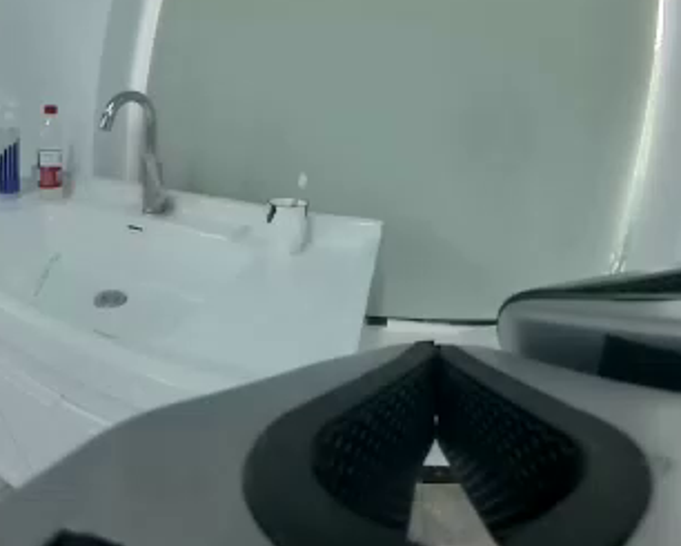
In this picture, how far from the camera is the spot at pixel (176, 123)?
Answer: It's about 35.2 inches away.
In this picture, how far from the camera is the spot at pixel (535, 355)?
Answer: It's about 3.5 inches away.
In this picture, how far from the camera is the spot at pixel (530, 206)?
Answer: It's about 33.3 inches away.
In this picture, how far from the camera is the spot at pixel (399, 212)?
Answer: It's about 35.5 inches away.
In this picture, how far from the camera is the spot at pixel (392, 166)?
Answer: It's about 33.7 inches away.
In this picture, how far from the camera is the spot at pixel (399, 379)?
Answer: It's about 3.5 inches away.
